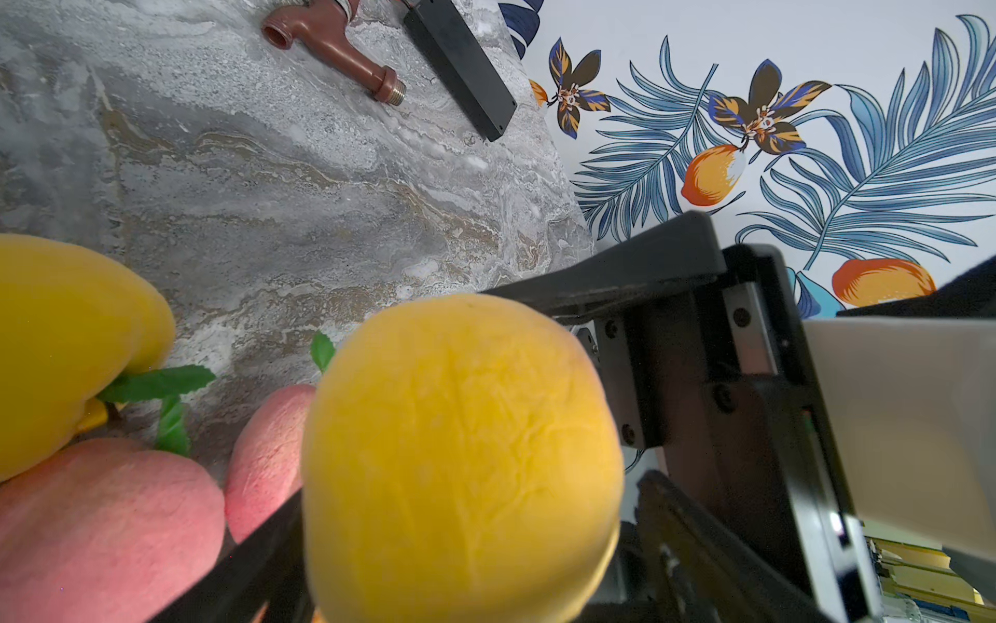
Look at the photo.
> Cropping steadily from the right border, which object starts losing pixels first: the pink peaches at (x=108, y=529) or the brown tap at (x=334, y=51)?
the brown tap
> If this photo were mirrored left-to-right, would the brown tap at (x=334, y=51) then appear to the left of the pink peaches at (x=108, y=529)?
yes
